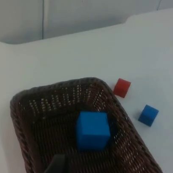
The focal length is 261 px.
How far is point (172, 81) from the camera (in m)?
0.651
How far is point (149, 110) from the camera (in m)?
0.538
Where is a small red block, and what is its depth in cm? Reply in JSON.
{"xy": [122, 88], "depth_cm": 57.6}
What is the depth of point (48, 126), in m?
0.510
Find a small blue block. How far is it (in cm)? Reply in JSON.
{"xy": [148, 114], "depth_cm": 53.1}
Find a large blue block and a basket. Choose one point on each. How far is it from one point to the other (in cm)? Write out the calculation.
Large blue block: at (93, 130), depth ≈ 44.4 cm
Basket: at (19, 121), depth ≈ 44.2 cm
Gap across the image ≈ 12.6 cm
Depth gap = 44.4 - 44.2 = 0.2 cm
Straight-line distance = √(gap across the image² + depth gap²) = √(12.6² + 0.2²) = 12.6 cm
